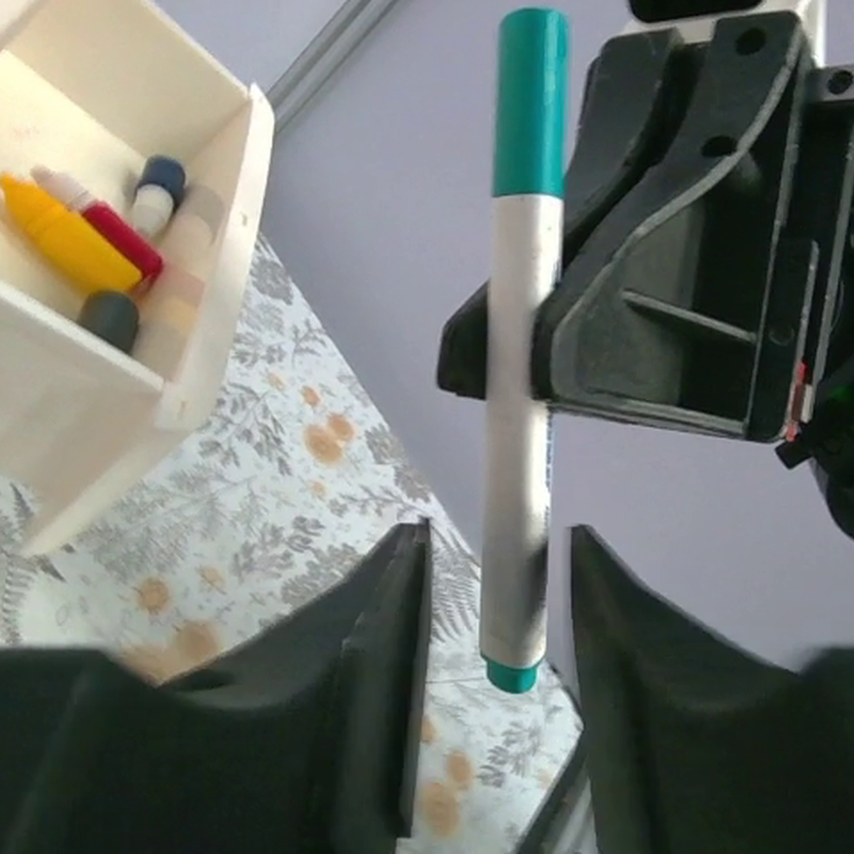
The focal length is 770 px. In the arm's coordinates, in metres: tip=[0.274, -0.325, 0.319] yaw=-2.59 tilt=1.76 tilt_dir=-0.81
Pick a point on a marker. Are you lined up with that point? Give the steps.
Marker: pixel (516, 401)
Going straight down, the gripper lands at: (496, 531)
Gap right in the image ≈ -0.020 m, after correcting for the viewing angle (in raw pixels, the point is right of the landing spot)
Gap up in the image ≈ 0.000 m
Image right, in the arm's axes = (cos(yaw), sin(yaw)) = (cos(-2.59), sin(-2.59)) = (-0.852, -0.524)
Image up, in the arm's axes = (-sin(yaw), cos(yaw)) = (0.524, -0.852)
Move = gap right × image right + gap up × image up = -0.020 × (-0.852, -0.524) + 0.000 × (0.524, -0.852) = (0.017, 0.010) m
Goal = tip + move = (0.274, -0.325) + (0.017, 0.010) = (0.291, -0.315) m
Distance to move = √(0.017² + 0.010²) = 0.01972 m
Lined up (within 0.02 m)? 0.01972 < 0.02, so yes
